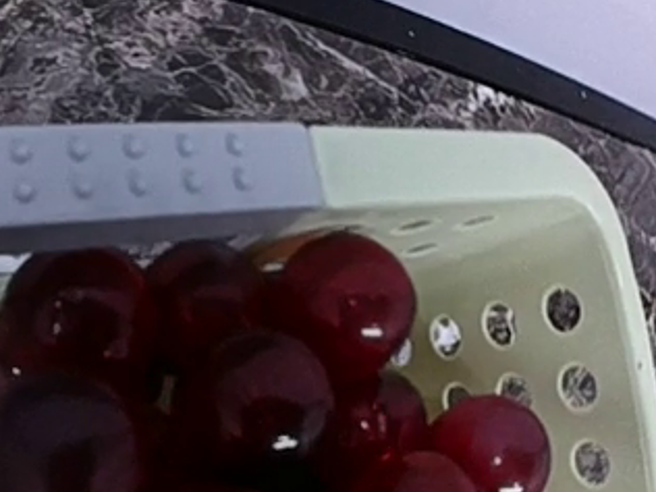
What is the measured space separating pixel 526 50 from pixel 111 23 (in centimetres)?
18.0

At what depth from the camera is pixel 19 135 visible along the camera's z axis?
0.07 m

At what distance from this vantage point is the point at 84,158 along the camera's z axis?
7.2 cm

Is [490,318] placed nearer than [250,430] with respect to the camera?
No

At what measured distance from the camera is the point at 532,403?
0.443 feet

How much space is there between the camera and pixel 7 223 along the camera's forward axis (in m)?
0.07

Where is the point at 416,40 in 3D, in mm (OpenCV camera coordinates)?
(32, -72, 245)

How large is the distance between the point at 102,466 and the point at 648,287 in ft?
0.84

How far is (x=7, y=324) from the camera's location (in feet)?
0.28

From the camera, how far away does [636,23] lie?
0.27 meters

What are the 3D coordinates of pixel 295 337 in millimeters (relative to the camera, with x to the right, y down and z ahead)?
(-4, 12, 93)

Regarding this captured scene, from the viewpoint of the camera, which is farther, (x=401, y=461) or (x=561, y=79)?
(x=561, y=79)

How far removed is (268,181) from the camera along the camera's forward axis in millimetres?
85

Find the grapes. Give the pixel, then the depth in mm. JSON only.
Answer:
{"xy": [264, 461], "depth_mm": 81}

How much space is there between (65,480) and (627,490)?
99 millimetres

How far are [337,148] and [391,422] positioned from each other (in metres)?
0.04

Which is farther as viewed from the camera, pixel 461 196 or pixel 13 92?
pixel 13 92

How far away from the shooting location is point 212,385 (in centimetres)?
8.1
